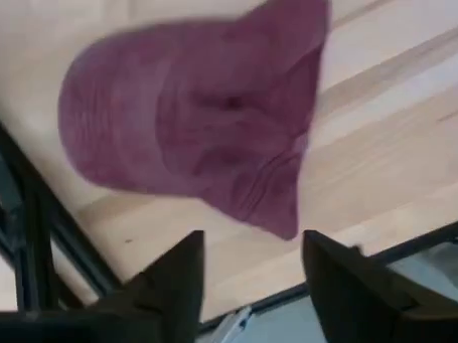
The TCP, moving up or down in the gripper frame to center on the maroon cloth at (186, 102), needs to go 2.8cm up.
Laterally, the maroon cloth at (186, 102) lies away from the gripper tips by 3.9cm left.
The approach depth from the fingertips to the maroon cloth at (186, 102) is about 17.1cm.
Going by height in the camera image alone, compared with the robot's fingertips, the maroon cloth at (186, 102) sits higher.
